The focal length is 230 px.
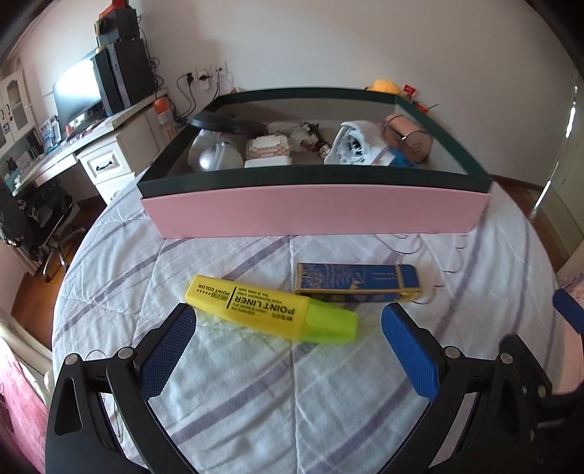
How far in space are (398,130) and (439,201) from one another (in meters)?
0.12

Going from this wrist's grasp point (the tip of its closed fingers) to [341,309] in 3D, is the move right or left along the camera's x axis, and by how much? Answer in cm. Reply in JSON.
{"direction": "right", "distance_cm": 3.0}

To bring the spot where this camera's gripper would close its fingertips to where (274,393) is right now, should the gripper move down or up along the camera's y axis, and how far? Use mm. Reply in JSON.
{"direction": "down", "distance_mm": 46}

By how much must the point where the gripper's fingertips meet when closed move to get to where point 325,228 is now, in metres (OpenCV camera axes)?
(0.028, -0.043, 0.032)

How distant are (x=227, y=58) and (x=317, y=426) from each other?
134.5cm

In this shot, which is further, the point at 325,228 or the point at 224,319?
the point at 325,228

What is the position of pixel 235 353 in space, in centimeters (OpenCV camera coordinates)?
(-2.9, 6.4, 11.4)

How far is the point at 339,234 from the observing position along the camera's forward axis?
6.55 inches

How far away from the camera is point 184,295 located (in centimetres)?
12.8

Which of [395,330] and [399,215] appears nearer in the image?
[395,330]

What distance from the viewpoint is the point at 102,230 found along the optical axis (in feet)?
0.62

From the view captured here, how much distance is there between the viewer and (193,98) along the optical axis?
1.01 meters

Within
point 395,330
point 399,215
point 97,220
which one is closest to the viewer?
point 395,330

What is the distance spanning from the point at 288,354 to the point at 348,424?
53 mm

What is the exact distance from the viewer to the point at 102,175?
753mm

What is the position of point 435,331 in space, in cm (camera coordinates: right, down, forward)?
(9.3, 5.7, 11.0)

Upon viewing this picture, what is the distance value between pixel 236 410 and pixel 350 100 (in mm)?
377

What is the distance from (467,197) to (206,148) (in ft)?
0.73

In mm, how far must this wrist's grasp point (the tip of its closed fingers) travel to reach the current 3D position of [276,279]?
18

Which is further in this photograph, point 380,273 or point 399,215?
point 399,215

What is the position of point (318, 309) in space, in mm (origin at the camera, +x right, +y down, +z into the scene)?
(17, 37, 116)

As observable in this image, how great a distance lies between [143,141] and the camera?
82.2 centimetres

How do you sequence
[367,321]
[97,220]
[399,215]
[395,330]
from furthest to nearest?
[97,220] > [399,215] > [367,321] > [395,330]

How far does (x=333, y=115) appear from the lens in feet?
0.99

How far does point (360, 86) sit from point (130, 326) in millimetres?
1365

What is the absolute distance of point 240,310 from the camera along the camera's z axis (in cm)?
11.9

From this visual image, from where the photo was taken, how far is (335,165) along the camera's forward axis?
0.12 m
